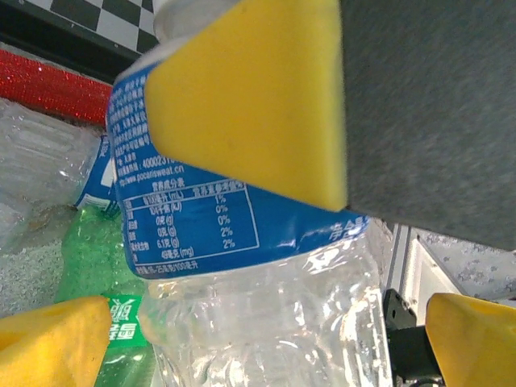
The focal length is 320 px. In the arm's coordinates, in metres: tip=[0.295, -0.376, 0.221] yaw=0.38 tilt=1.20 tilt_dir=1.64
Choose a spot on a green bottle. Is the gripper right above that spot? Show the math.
Green bottle: at (95, 266)
Spot straight below the gripper: (117, 369)
Gap right in the image ~ -0.029 m
Gap up in the image ~ 0.058 m
Image right, in the arm's axes = (cos(yaw), sin(yaw)) = (cos(0.38), sin(0.38)) = (0.929, 0.371)
Image up, in the arm's axes = (-sin(yaw), cos(yaw)) = (-0.371, 0.929)
Move = gap right * image right + gap up * image up = -0.029 * (0.929, 0.371) + 0.058 * (-0.371, 0.929) = (-0.048, 0.043) m
New position = tip + move = (0.295, -0.376) + (-0.048, 0.043) = (0.247, -0.333) m
Length of the move = sqrt((-0.048)**2 + 0.043**2) = 0.064 m
Lined up (within 0.02 m)? 0.064 >= 0.02, so no
